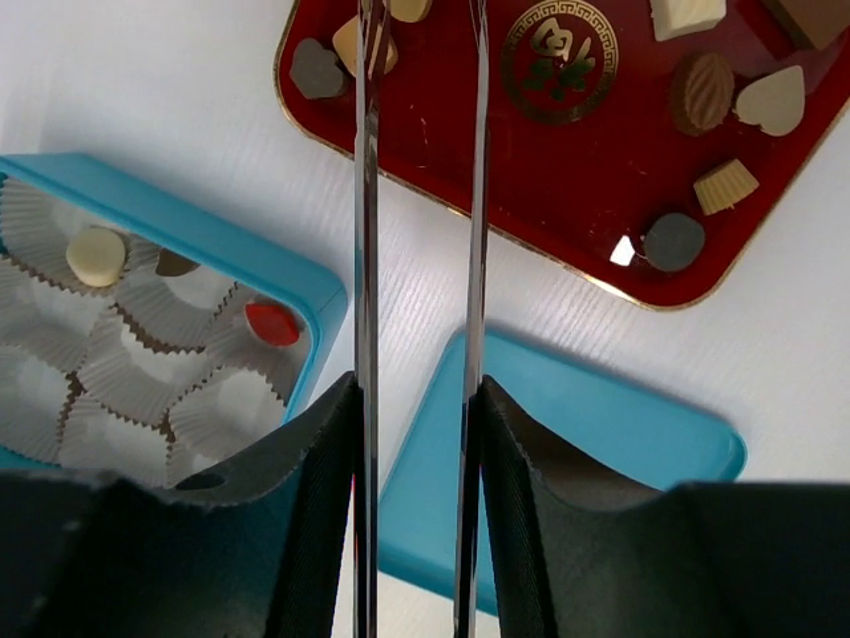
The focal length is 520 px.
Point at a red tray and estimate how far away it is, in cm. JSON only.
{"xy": [579, 185], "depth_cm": 26.0}
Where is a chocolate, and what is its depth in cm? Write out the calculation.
Pixel: (704, 79)
Edges: (671, 88), (731, 100)
Size in the image = sqrt((731 - 671)^2 + (100 - 88)^2) = 61 px
Real size: about 2.6 cm
Depth = focal length * real size / size in the image = 520 * 2.6 / 61 = 22.2 cm
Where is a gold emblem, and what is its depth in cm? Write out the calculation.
Pixel: (559, 79)
Edges: (501, 62), (618, 62)
Size in the image = 618 - 501 = 117 px
Real size: about 5.4 cm
Depth = focal length * real size / size in the image = 520 * 5.4 / 117 = 24.0 cm
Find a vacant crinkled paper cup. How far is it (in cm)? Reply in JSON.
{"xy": [36, 391], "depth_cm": 32.8}
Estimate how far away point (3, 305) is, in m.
0.290
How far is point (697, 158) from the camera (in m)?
0.251
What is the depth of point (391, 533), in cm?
34.3
